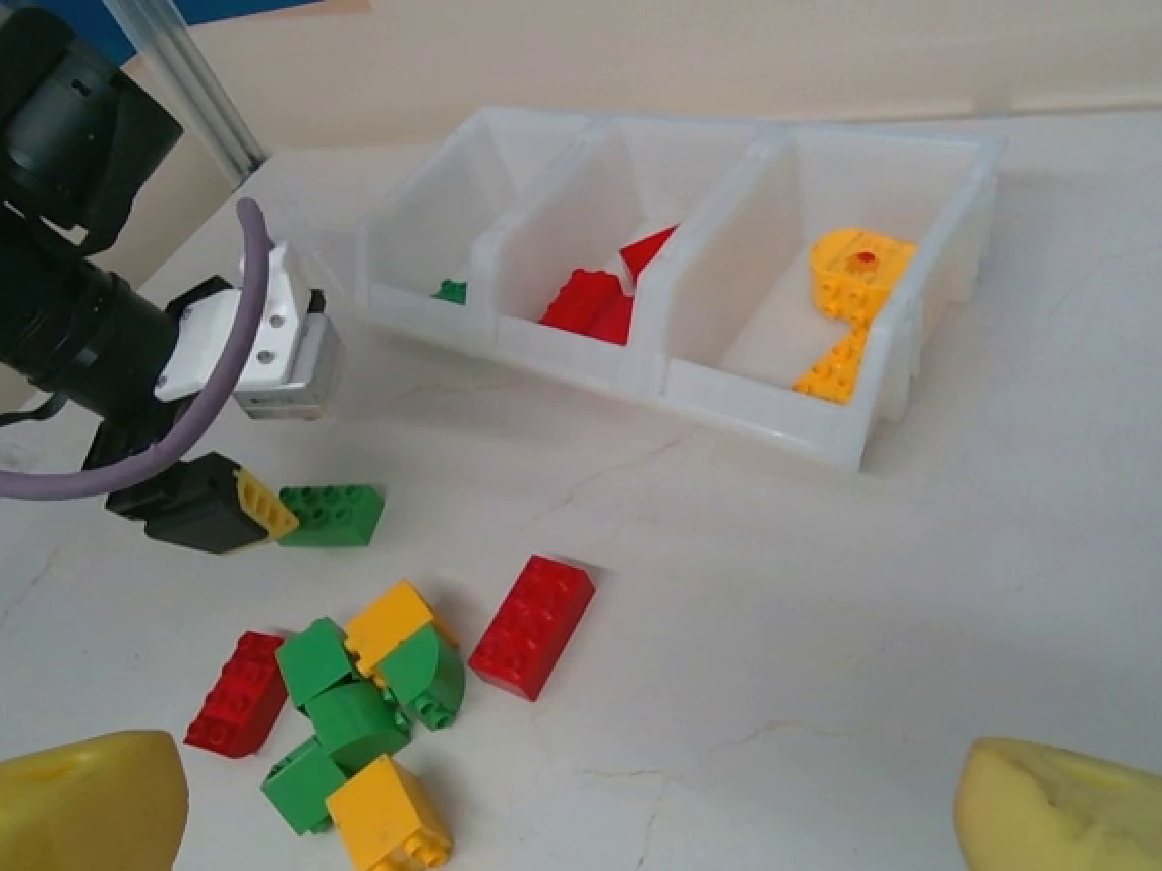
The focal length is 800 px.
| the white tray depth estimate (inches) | 19.3 |
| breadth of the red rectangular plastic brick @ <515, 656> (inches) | 1.4 |
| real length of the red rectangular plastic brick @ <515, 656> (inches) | 2.5 |
